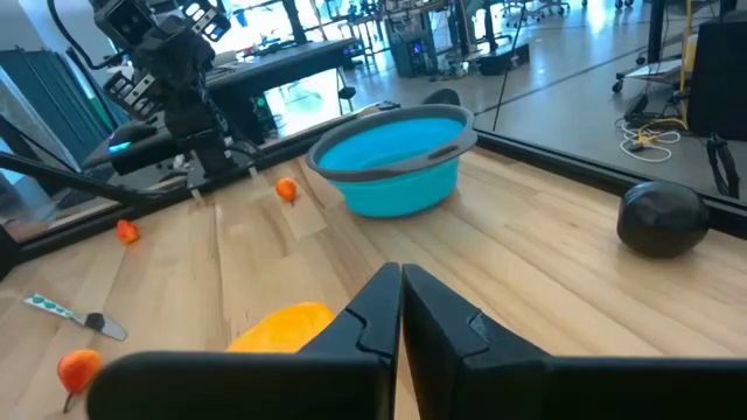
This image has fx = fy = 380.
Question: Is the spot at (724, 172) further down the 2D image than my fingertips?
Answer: No.

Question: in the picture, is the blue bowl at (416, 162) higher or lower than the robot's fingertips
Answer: Higher.

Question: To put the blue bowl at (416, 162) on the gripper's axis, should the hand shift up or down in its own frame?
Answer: Down.

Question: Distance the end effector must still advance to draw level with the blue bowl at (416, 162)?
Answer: 25.6 centimeters.

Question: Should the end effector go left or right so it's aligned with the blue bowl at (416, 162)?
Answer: Right.

